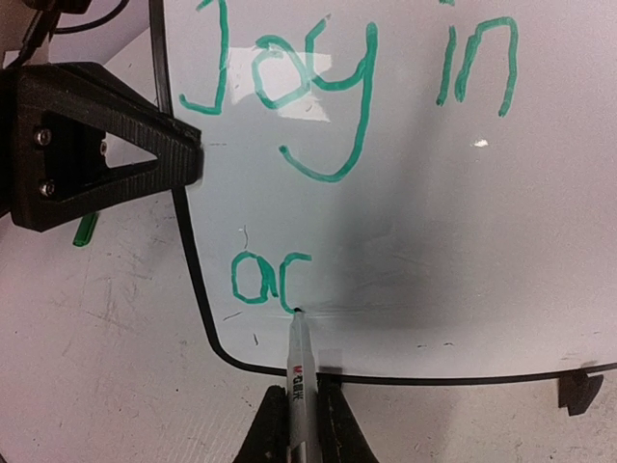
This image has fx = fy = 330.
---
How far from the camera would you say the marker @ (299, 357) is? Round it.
10 cm
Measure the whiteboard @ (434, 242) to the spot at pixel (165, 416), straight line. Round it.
19 cm
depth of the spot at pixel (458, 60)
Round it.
9 cm
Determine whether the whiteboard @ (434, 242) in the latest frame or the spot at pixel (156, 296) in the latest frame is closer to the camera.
the whiteboard @ (434, 242) in the latest frame
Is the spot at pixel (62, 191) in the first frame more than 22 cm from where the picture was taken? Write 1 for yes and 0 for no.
0
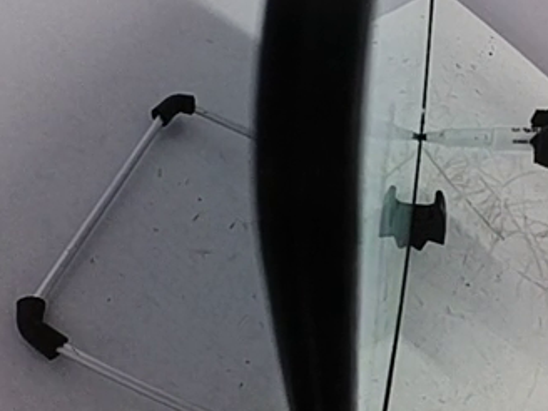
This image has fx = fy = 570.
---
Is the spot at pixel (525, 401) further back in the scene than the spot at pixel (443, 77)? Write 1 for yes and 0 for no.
0
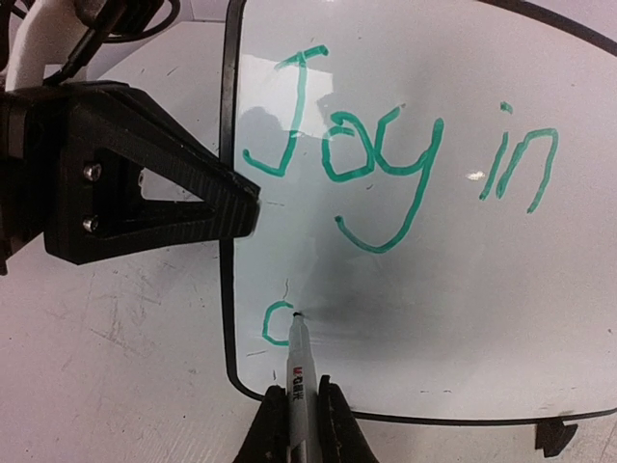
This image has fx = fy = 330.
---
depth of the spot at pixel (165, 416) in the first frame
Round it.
18 cm
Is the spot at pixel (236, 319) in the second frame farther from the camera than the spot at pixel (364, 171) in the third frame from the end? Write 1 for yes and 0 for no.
1
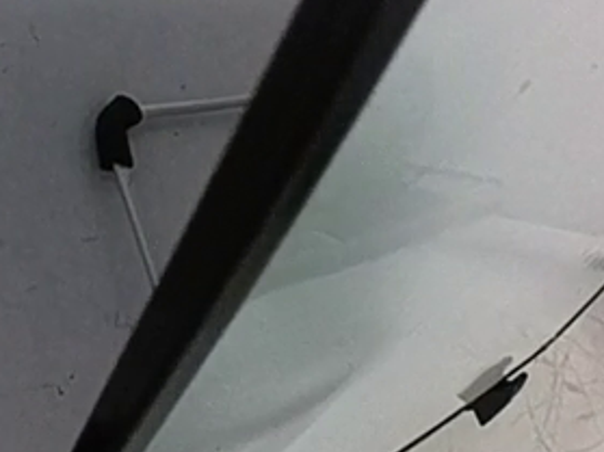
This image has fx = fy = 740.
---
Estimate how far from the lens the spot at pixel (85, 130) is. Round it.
23 cm
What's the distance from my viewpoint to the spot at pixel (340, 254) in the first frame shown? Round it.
13 cm
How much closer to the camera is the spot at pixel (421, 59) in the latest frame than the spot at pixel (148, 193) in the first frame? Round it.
4 cm
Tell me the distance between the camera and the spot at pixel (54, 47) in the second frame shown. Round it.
30 cm
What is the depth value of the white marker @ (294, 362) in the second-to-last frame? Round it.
10 cm
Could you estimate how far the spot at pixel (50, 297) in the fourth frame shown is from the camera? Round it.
21 cm
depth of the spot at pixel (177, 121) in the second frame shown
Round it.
31 cm
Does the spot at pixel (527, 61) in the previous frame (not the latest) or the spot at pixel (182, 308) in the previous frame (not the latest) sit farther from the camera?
the spot at pixel (182, 308) in the previous frame (not the latest)
